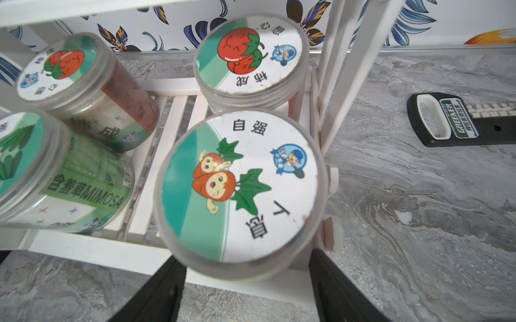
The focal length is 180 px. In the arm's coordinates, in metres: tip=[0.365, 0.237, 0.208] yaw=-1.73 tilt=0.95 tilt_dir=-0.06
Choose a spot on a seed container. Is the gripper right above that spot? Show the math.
Seed container: at (240, 189)
Going straight down, the gripper lands at: (269, 259)
Error right in the picture ≈ -0.001 m
Error up in the picture ≈ 0.028 m
Picture right, in the arm's axes = (cos(yaw), sin(yaw)) = (cos(-1.73), sin(-1.73)) = (-0.159, -0.987)
Picture up, in the arm's axes = (-sin(yaw), cos(yaw)) = (0.987, -0.159)
Move = error right × picture right + error up × picture up = -0.001 × (-0.159, -0.987) + 0.028 × (0.987, -0.159) = (0.028, -0.003) m
Target = tip + move = (0.365, 0.237) + (0.028, -0.003) = (0.393, 0.234) m
Length of the move = √(0.028² + (-0.003)²) = 0.028 m
Lined up (within 0.02 m)? 0.028 ≥ 0.02, so no
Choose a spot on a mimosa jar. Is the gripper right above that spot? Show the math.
Mimosa jar: at (70, 178)
Going straight down, the gripper lands at: (269, 259)
Error right in the picture ≈ -0.144 m
Error up in the picture ≈ 0.052 m
Picture right, in the arm's axes = (cos(yaw), sin(yaw)) = (cos(-1.73), sin(-1.73)) = (-0.159, -0.987)
Picture up, in the arm's axes = (-sin(yaw), cos(yaw)) = (0.987, -0.159)
Move = error right × picture right + error up × picture up = -0.144 × (-0.159, -0.987) + 0.052 × (0.987, -0.159) = (0.074, 0.134) m
Target = tip + move = (0.365, 0.237) + (0.074, 0.134) = (0.439, 0.371) m
Length of the move = √(0.074² + 0.134²) = 0.153 m
Lined up (within 0.02 m)? 0.153 ≥ 0.02, so no
